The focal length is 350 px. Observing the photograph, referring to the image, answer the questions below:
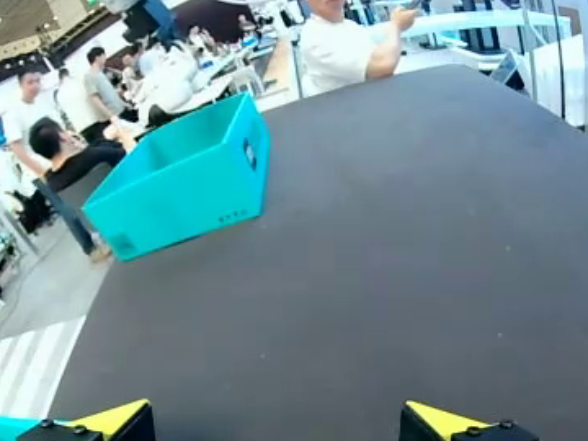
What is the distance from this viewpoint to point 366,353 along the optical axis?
0.996 ft

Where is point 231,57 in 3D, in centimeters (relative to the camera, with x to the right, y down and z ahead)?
(-78.3, -215.5, 412.7)

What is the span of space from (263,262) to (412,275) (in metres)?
0.201

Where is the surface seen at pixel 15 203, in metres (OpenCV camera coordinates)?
(-4.204, -0.463, 4.022)

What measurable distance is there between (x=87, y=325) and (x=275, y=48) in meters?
4.782

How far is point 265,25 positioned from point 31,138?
14.313 feet

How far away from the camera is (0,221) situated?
386.5 cm

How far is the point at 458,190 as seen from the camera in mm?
458

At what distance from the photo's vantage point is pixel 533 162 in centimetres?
45.4

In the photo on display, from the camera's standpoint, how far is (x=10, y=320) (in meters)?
2.414

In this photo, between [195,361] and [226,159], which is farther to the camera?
[226,159]

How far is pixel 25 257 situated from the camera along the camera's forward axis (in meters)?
3.688

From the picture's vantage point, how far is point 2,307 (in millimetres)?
2756

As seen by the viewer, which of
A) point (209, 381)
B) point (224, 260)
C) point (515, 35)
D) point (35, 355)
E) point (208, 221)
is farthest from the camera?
point (515, 35)

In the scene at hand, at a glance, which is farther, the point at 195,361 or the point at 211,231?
the point at 211,231

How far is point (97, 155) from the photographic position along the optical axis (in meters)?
1.510

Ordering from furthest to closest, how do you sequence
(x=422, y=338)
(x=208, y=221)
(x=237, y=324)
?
(x=208, y=221) > (x=237, y=324) > (x=422, y=338)

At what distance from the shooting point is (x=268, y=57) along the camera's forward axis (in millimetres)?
4195

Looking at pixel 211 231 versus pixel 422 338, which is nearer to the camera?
pixel 422 338

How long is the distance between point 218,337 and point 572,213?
19.02 inches

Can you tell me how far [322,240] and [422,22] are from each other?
2.238 metres

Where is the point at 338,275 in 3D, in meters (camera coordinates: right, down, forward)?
(0.053, 0.064, 0.400)

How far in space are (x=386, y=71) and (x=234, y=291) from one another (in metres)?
0.934
